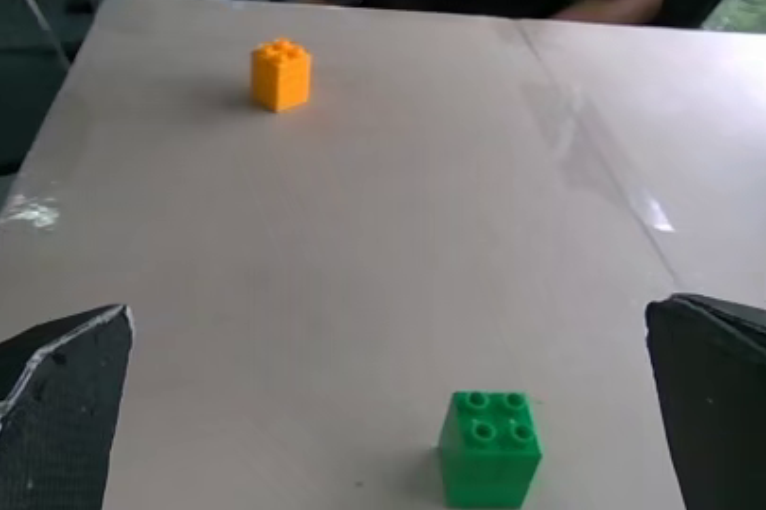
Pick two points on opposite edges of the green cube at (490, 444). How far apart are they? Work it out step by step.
Physical span ~ 4.6 cm
Edges: (490, 393), (490, 509)
Span in the image = 509 - 393 = 116 px
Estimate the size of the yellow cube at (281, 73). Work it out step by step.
Physical span ~ 5.1 cm
Edges: (281, 40), (281, 110)
Span in the image = 110 - 40 = 70 px
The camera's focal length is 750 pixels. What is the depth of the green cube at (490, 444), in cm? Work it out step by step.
Distance = focal length * physical span / span in the image = 750 * 4.6 / 116 = 29.7 cm
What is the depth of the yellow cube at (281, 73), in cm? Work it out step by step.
Distance = focal length * physical span / span in the image = 750 * 5.1 / 70 = 54.6 cm
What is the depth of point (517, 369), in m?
0.357
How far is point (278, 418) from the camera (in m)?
0.327
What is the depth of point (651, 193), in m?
0.494
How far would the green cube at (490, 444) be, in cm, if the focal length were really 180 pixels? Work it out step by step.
Distance = focal length * physical span / span in the image = 180 * 4.6 / 116 = 7.1 cm
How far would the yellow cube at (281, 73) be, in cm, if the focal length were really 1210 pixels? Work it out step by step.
Distance = focal length * physical span / span in the image = 1210 * 5.1 / 70 = 88.2 cm
